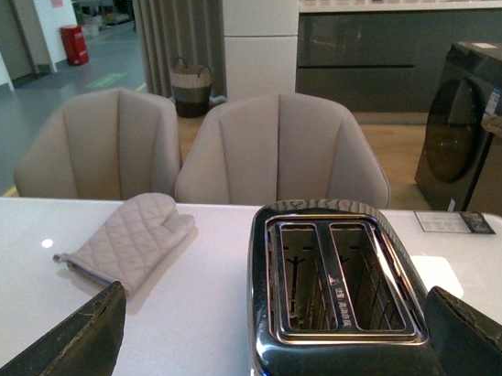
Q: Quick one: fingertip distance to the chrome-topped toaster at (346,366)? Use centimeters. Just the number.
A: 18.6
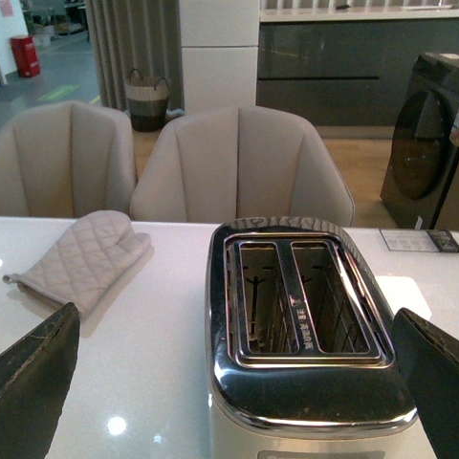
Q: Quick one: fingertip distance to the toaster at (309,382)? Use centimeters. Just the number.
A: 18.9
